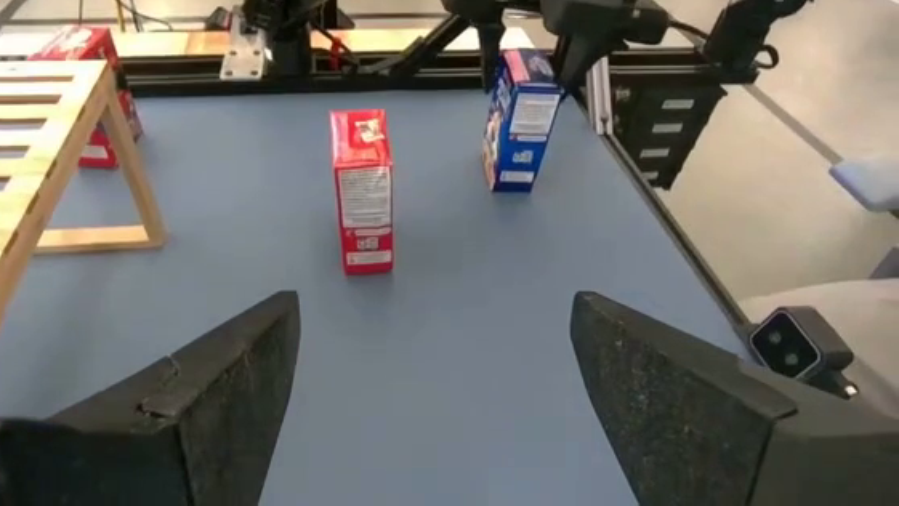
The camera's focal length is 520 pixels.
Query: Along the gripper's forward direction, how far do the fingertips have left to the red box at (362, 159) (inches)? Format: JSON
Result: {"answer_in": 10.0}
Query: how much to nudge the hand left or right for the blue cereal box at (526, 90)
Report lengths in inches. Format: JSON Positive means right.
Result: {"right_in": 4.1}
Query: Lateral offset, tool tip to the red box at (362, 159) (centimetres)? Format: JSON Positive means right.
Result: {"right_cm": -3.0}
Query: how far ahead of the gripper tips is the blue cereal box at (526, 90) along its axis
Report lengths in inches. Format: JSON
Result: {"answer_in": 14.2}
